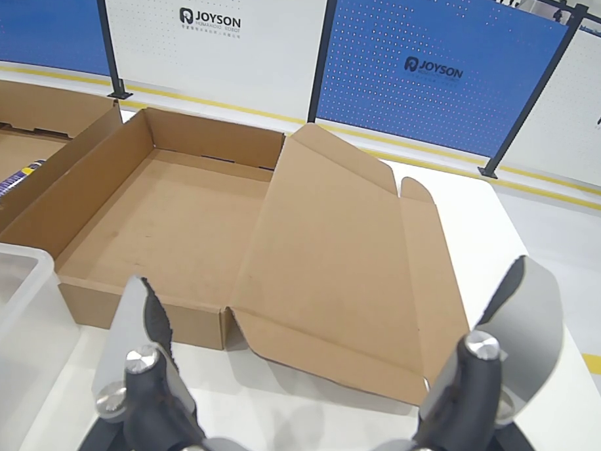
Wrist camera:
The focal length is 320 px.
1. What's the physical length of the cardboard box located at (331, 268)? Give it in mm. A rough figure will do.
~481 millimetres
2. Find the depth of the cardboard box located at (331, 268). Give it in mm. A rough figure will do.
~336 millimetres
